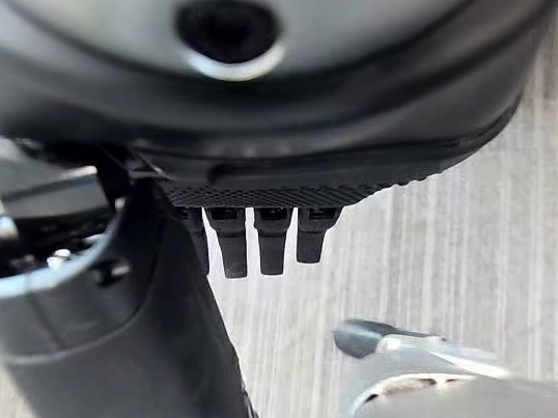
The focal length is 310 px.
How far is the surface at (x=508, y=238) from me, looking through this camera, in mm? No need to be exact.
538 mm
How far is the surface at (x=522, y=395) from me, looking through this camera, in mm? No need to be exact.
134 mm
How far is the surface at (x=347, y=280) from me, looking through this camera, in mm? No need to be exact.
560 mm
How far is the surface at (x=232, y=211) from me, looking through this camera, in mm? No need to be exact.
129 mm
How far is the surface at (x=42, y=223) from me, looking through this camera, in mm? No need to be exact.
52 mm
